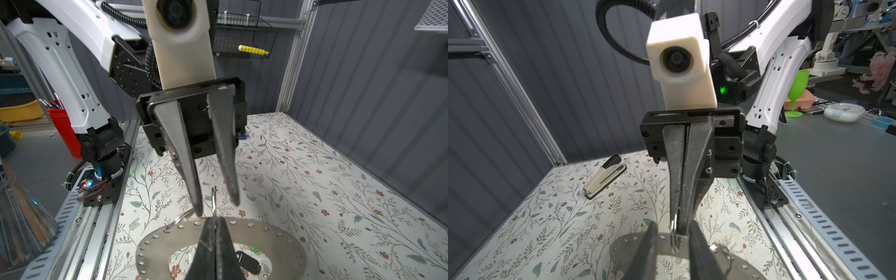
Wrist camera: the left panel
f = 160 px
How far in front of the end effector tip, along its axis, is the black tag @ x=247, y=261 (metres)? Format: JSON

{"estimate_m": 0.098}

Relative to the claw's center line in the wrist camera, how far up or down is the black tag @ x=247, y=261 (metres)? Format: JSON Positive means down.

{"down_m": 0.235}

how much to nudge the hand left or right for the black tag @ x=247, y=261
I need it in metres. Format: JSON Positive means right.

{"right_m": 0.061}

